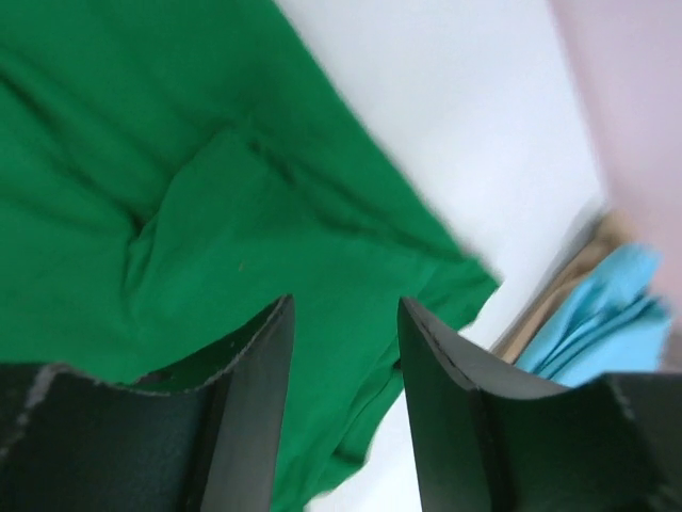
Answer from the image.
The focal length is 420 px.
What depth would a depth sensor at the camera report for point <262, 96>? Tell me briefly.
Estimated at 190 mm.
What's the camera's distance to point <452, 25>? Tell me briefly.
It's roughly 232 mm from the lens.
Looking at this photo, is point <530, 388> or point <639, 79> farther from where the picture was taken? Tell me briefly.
Farther: point <639, 79>
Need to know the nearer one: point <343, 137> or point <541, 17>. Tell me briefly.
I'd say point <343, 137>.
